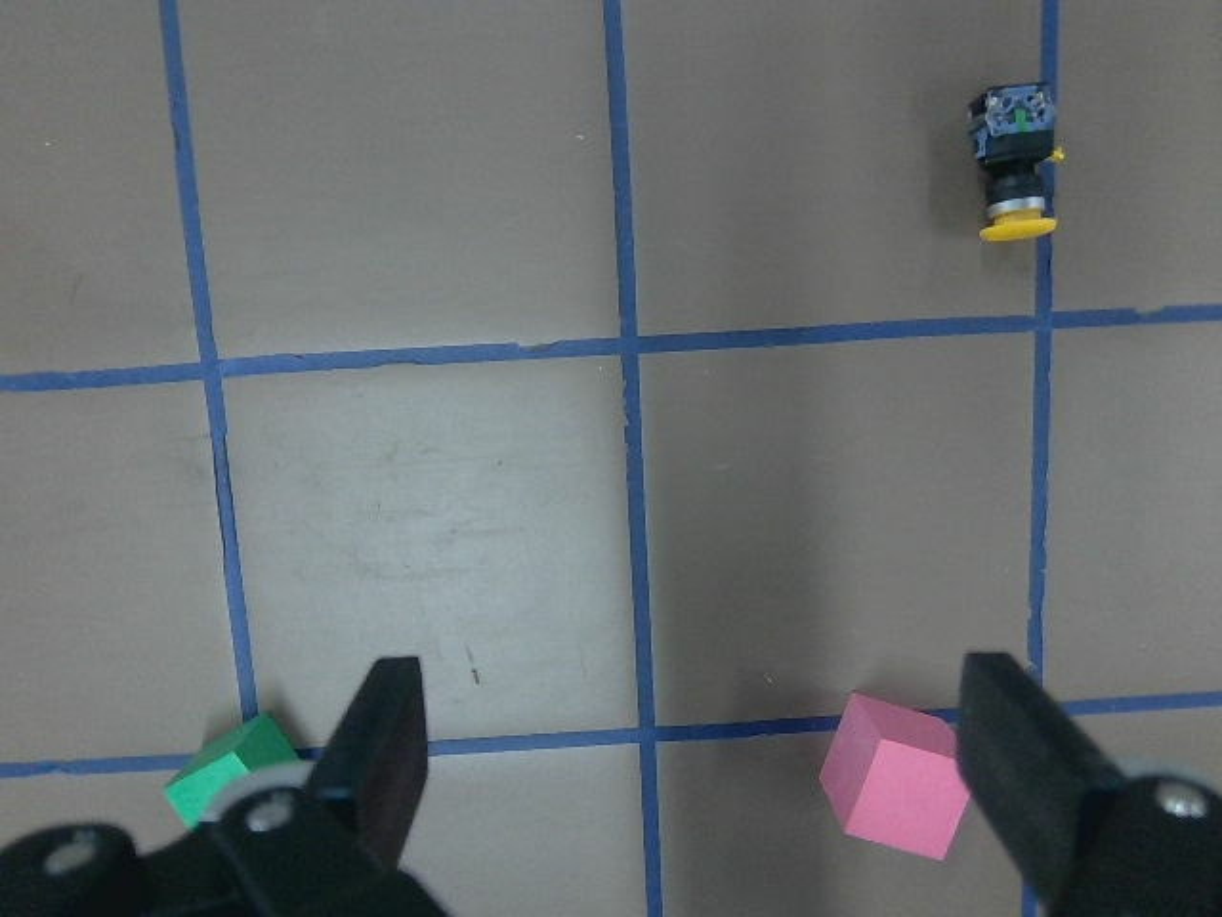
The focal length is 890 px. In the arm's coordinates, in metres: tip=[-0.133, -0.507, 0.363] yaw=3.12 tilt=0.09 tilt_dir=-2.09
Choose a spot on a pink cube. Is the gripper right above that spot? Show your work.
Pink cube: at (888, 774)
Where the gripper would land: (634, 442)
Offset right in the picture ≈ 0.134 m
Offset up in the picture ≈ -0.179 m
Picture right, in the arm's axes = (cos(yaw), sin(yaw)) = (cos(3.12), sin(3.12)) = (-1.000, 0.022)
Picture up, in the arm's axes = (-sin(yaw), cos(yaw)) = (-0.022, -1.000)
Move = offset right · picture right + offset up · picture up = 0.134 · (-1.000, 0.022) + (-0.179) · (-0.022, -1.000) = (-0.130, 0.182) m
Target = tip + move = (-0.133, -0.507) + (-0.130, 0.182) = (-0.263, -0.325) m
Distance to move = √((-0.130)² + 0.182²) = 0.224 m
Lined up (within 0.02 m)? 0.224 ≥ 0.02, so no
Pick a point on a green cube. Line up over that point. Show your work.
Green cube: at (256, 746)
Where the gripper would land: (634, 442)
Offset right in the picture ≈ -0.220 m
Offset up in the picture ≈ -0.168 m
Picture right, in the arm's axes = (cos(yaw), sin(yaw)) = (cos(3.12), sin(3.12)) = (-1.000, 0.022)
Picture up, in the arm's axes = (-sin(yaw), cos(yaw)) = (-0.022, -1.000)
Move = offset right · picture right + offset up · picture up = -0.220 · (-1.000, 0.022) + (-0.168) · (-0.022, -1.000) = (0.224, 0.163) m
Target = tip + move = (-0.133, -0.507) + (0.224, 0.163) = (0.091, -0.344) m
Distance to move = √(0.224² + 0.163²) = 0.277 m
Lined up already (within 0.02 m)? 0.277 ≥ 0.02, so no
